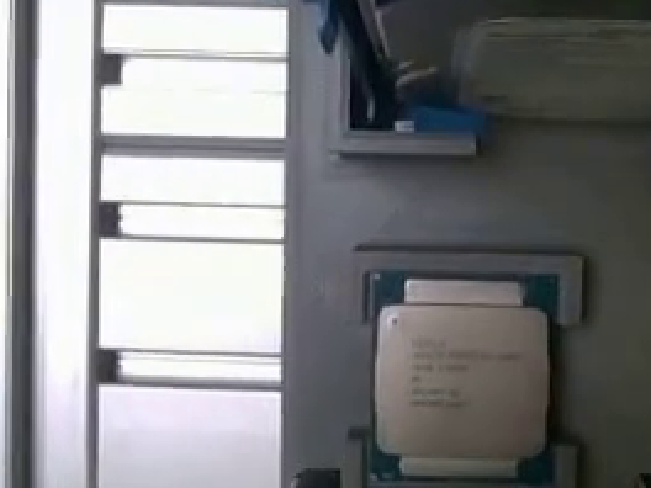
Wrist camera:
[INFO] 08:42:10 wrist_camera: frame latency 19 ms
Q: Please report the distance between the lens and the cpu @ x=462, y=378. Answer in a sentence.
A: It's about 0.235 meters away.
Q: Report the depth value at pixel x=647, y=289. Tell me briefly.
A: Approximately 0.242 meters.
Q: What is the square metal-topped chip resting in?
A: A grey holder
Q: Check: pixel x=284, y=338 nearer than 0.2 meters to camera? Reply YES or NO.
A: NO
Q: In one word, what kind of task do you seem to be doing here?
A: Assembly
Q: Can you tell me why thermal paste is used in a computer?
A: It fills tiny gaps between a chip and its cooler so that heat moves across more easily.
Q: Less than 0.5 meters between the lens and pixel x=632, y=316? Reply YES or NO.
A: YES
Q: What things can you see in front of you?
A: I can see a computer processor, grey holders, a bright white slotted panel, and something blue and dark in the upper holder.
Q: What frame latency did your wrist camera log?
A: The logged frame latency was 19 ms.
